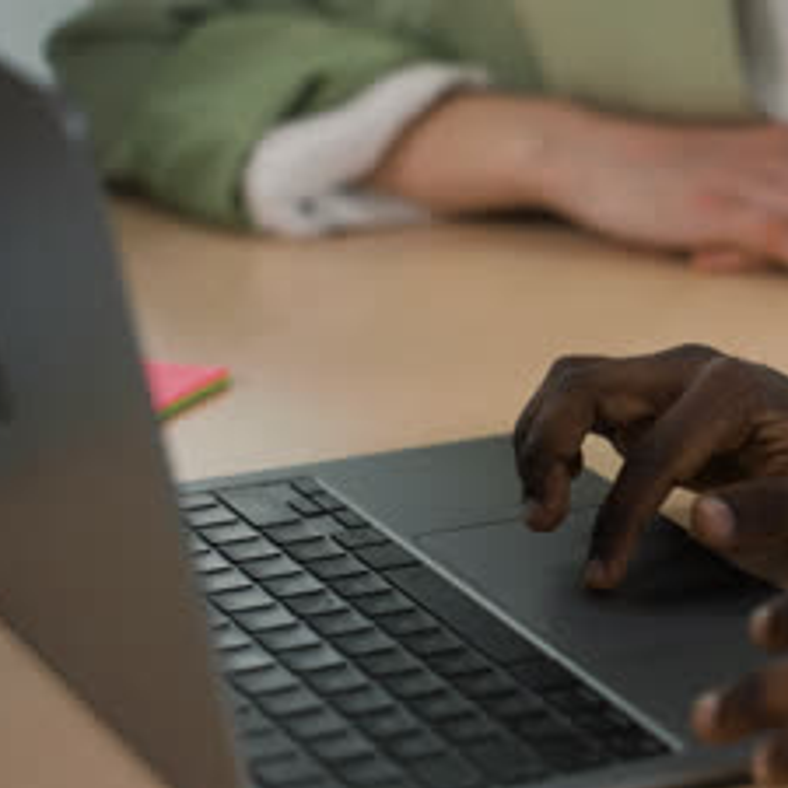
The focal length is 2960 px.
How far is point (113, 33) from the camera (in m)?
1.794
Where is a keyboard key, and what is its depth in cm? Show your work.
Location: (464, 614)
Edge pixels: (386, 572), (537, 656)
Size in pixels = √((537 - 386)² + (656 - 572)²) = 173 px
Actual size ≈ 6.3 cm
Distance = focal length × actual size / size in pixels = 2960 × 6.3 / 173 = 107.8 cm
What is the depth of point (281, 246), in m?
1.649
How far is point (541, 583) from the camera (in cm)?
112.0
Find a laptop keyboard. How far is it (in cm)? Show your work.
Location: (376, 667)
Edge pixels: (190, 551), (656, 754)
Size in pixels = √((656 - 190)² + (754 - 551)²) = 508 px
Actual size ≈ 17.8 cm
Distance = focal length × actual size / size in pixels = 2960 × 17.8 / 508 = 103.7 cm
